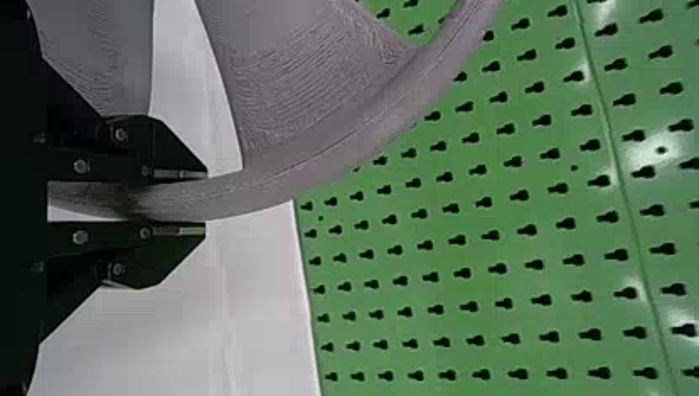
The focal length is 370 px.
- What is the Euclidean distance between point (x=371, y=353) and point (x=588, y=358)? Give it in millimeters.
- 310 millimeters
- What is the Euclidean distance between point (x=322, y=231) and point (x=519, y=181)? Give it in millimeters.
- 329 millimeters
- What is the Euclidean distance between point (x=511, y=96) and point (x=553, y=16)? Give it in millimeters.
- 127 millimeters
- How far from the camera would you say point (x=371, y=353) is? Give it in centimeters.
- 59.5 centimeters
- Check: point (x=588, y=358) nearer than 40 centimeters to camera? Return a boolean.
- false
